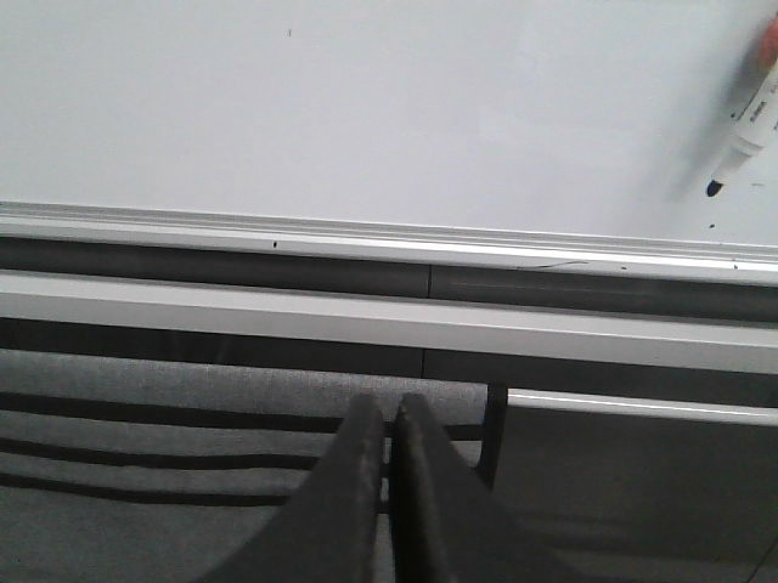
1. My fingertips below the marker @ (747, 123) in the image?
Yes.
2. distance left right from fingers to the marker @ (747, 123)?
Right by 14.2cm.
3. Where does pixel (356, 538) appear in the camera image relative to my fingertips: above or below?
Below.
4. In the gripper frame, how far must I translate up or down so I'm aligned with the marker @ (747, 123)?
Up by 4.2cm.
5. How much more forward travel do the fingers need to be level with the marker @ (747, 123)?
14.1cm.
